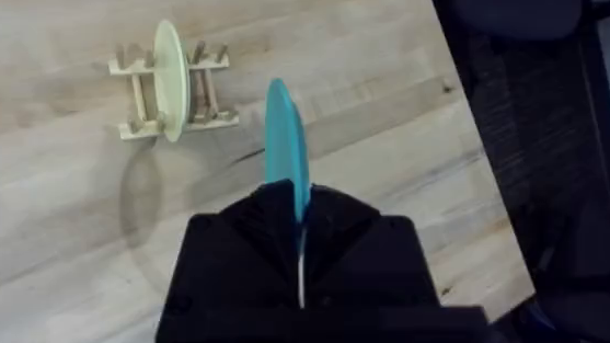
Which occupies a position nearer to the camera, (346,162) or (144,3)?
(144,3)

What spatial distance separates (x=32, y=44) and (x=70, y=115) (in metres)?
0.080

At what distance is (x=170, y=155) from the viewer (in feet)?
1.440

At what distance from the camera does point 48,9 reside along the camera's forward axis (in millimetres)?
403

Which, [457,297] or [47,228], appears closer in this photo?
[47,228]

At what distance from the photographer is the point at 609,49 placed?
1965 mm

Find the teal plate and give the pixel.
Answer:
[285,150]

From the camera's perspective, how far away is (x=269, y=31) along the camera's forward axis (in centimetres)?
49.4

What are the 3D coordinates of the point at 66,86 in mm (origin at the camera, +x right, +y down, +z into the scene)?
(-246, -88, 405)

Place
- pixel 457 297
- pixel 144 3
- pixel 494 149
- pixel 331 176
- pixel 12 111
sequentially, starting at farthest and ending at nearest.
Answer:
pixel 494 149, pixel 457 297, pixel 331 176, pixel 144 3, pixel 12 111

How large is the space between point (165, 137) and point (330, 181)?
0.671 feet

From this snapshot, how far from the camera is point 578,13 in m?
1.274

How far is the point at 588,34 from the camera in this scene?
2.015m

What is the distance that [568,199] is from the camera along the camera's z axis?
2.002 metres

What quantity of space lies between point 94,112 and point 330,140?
27.3 centimetres

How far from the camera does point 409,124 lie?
1.842 ft

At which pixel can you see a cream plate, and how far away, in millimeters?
(169, 78), 376 millimeters

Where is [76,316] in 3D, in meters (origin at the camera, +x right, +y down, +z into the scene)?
(-0.227, 0.144, 0.396)

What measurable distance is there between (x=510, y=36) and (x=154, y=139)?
3.813 ft
